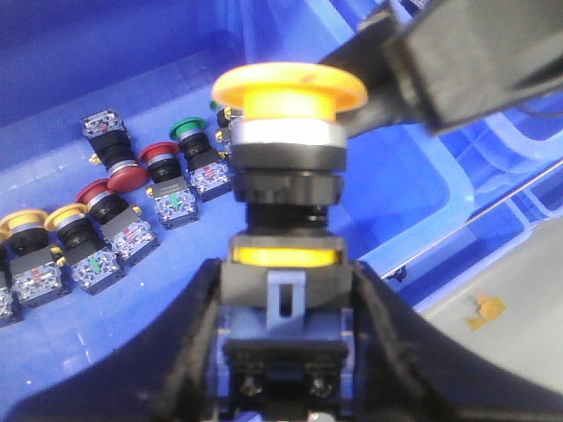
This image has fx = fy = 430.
Roughly how long would you say the yellow round cap at (268, 90) is?
A. 1.0 cm
B. 0.5 cm
C. 3.3 cm
D. 1.8 cm
C.
Give me the width of the yellow round cap at (268, 90), please.
1.1 cm.
